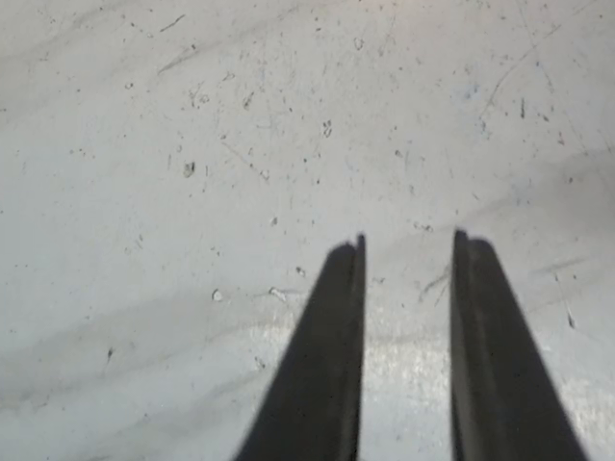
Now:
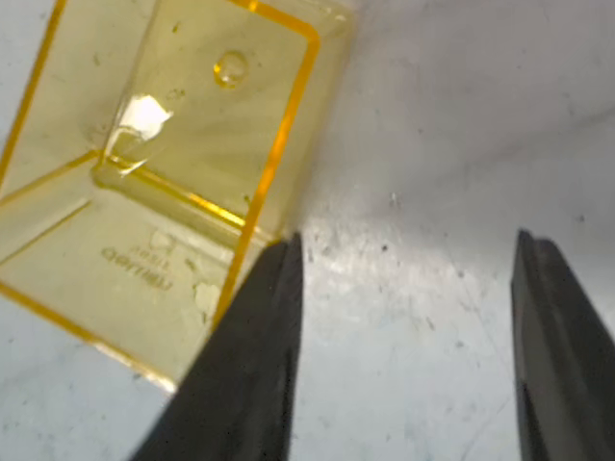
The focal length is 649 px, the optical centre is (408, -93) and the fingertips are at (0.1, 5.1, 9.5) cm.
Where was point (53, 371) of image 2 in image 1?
[273, 26]
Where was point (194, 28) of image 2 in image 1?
out of view
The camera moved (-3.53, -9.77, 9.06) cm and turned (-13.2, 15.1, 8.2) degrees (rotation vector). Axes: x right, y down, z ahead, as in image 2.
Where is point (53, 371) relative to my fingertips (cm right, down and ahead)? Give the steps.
In image 1: (273, 26)
Lens distortion: small
Without the rotation = (273, 26) rotated by (13.2, -15.1, -8.2) degrees = (94, -89)
Disparity in y = -89 − 371 = -460 px
Pixels from centre = -89 − (-93) = 4 px
Depth = (focal length × move down − pixels from centre × move ahead) ÷ disparity = (649 × (-9.77) − 4 × 9.06) ÷ (-460) = (-6340.73 − 36.24) ÷ (-460) = -6376.97 ÷ (-460) = 13.9 cm
Right of the camera ≈ -7.6 cm
Down from the camera ≈ 9.3 cm
From the fingertips = (right, down, depth) − fingertips = (-7.6, 9.3, 13.9) − (0.1, 5.1, 9.5) = (-7.7, 4.2, 4.4) cm
Between the fingers? no
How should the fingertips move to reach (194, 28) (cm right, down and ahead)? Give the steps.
In image 1: out of view, so can't triangulate
Depth by eye ≈ 13.6 cm
Right of the camera = (x − centre x) × depth ÷ focal length = (194 − 408) × 13.6 ÷ 649 = -4.5 cm
Down from the camera = (y − centre y) × depth ÷ focal length = (28 − (-93)) × 13.6 ÷ 649 = 2.5 cm
From the fingertips = (right, down, depth) − fingertips = (-4.5, 2.5, 13.6) − (0.1, 5.1, 9.5) = (-4.6, -2.6, 4.1) cm
Between the fingers? no
